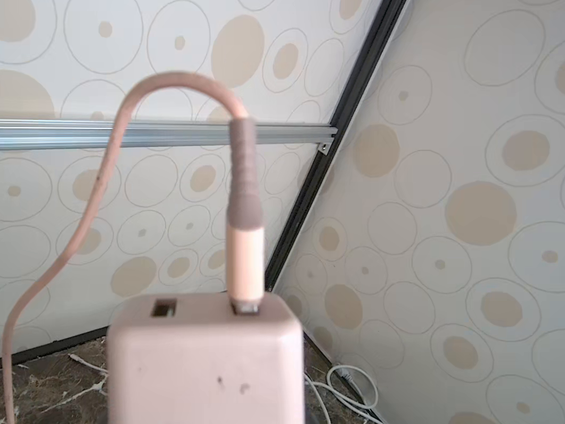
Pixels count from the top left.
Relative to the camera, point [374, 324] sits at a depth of 86.8 centimetres.
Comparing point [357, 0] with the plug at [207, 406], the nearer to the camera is the plug at [207, 406].
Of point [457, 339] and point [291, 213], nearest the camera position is point [457, 339].
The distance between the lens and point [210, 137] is 61.3 centimetres.
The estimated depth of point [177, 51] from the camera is 51.8 centimetres.
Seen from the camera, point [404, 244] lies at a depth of 80.5 centimetres.
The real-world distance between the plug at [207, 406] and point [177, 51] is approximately 53.9 centimetres.
